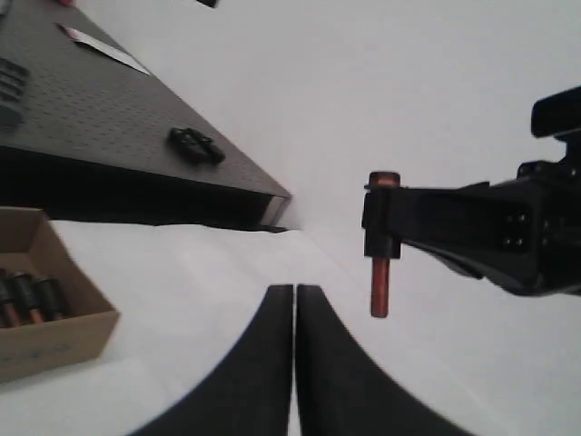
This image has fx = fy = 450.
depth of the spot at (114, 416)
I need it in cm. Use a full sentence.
The distance between the lens and the spot at (114, 416) is 35.3 centimeters.
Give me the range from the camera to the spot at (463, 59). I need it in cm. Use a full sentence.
The distance from the camera to the spot at (463, 59) is 69.0 centimeters.
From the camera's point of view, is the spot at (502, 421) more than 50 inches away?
No.
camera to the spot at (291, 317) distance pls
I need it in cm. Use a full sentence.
The spot at (291, 317) appears at a camera distance of 9.7 centimeters.
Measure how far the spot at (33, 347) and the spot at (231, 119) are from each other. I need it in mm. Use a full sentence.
The estimated distance from the spot at (231, 119) to the spot at (33, 347) is 691 millimeters.
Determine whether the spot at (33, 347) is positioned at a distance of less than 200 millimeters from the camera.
No.
